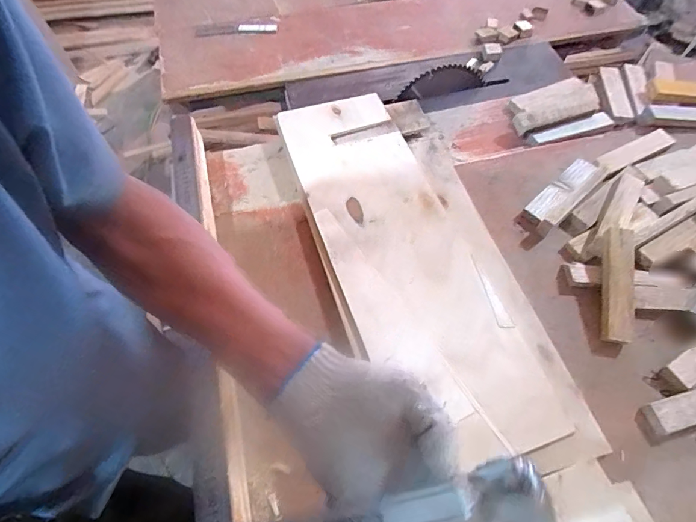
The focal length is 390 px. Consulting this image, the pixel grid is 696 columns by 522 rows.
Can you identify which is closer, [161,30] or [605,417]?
[605,417]

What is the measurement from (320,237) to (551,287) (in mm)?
343

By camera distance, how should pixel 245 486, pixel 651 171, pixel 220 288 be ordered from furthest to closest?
pixel 651 171 > pixel 245 486 > pixel 220 288

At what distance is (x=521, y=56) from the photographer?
32.84 inches

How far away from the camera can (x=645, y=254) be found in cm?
55.8

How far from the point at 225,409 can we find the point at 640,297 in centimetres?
55.8

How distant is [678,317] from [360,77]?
695 mm

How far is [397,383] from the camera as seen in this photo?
10.60 inches

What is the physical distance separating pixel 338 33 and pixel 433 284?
0.685 meters

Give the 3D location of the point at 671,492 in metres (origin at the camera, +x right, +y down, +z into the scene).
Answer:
(0.360, 0.258, 0.436)

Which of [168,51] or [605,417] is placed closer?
[605,417]

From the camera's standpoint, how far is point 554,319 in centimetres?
54.3

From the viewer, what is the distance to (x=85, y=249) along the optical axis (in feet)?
1.025

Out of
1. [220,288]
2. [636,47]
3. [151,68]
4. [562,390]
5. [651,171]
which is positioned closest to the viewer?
[220,288]

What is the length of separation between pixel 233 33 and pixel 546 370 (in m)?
0.918

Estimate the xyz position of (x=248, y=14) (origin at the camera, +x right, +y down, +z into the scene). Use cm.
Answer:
(-23.9, -59.5, 94.3)

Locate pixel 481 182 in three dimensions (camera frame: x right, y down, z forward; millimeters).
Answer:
(226, -133, 661)

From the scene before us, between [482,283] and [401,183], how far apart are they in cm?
20.8

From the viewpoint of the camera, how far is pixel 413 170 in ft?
2.144

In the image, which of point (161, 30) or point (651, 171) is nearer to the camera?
point (651, 171)

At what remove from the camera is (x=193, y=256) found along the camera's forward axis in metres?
0.322

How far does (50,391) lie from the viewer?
29.1cm

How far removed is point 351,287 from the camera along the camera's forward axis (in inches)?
21.44
